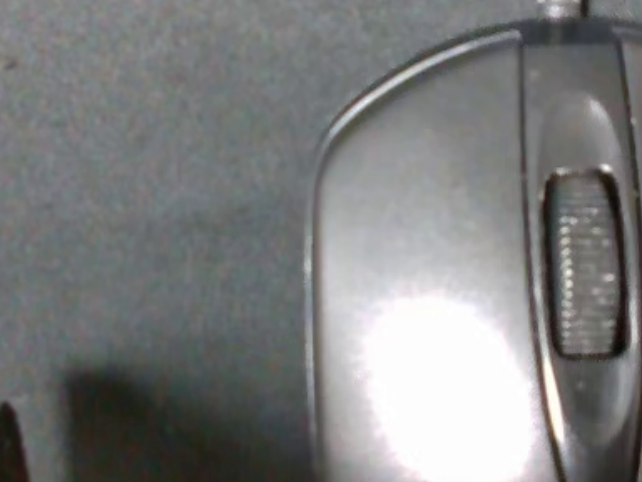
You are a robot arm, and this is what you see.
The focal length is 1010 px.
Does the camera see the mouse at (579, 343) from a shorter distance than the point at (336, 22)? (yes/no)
yes

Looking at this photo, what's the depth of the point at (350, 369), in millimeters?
around 112 mm

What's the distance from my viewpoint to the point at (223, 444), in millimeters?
around 145 mm

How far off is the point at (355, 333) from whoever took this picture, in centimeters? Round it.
around 11 cm

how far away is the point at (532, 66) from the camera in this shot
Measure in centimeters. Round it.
around 11 cm

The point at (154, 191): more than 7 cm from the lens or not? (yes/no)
yes

